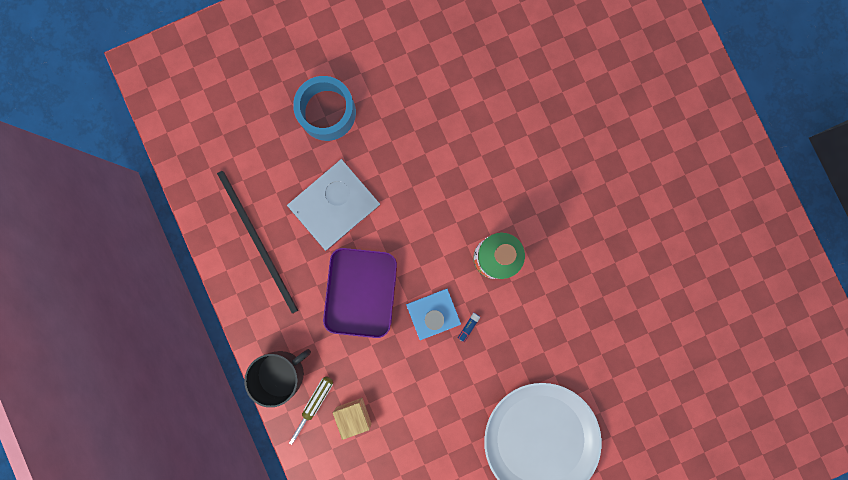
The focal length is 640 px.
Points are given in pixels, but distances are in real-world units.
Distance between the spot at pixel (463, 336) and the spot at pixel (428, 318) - 6.6 cm
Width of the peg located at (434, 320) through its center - 3.2 cm
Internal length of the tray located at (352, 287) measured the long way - 13.6 cm
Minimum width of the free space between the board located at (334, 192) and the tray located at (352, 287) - 1.2 cm
